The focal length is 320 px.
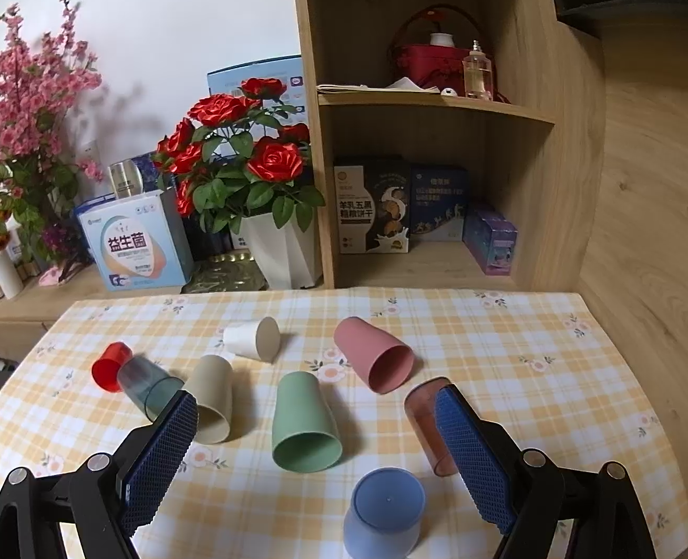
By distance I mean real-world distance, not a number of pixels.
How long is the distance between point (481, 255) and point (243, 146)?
567 mm

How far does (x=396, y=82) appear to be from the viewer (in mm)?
611

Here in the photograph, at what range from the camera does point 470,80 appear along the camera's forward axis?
498 millimetres

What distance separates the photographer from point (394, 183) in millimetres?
719

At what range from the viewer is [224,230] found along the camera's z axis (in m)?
0.844

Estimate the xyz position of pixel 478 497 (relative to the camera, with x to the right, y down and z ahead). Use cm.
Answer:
(4.0, 6.0, 7.2)

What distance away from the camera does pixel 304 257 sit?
619 millimetres

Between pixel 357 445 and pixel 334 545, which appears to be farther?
pixel 357 445

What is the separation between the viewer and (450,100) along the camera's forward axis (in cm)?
43.7

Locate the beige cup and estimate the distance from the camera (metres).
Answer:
(212, 404), 0.313 metres

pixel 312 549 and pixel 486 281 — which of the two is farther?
pixel 486 281

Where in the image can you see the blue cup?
[384, 517]

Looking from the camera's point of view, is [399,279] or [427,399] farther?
[399,279]

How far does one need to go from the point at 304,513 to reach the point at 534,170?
2.217 feet

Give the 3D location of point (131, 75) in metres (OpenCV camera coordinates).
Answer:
(-0.623, -0.654, 0.695)

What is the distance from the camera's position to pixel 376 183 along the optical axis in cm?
72.1

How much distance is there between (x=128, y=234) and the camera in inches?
25.64

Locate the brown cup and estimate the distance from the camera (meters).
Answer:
(427,423), 0.303 meters

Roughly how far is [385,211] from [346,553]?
0.679 m

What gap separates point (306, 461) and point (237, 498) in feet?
0.287

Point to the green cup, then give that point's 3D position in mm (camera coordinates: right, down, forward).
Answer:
(306,425), at (-34, 138, 283)
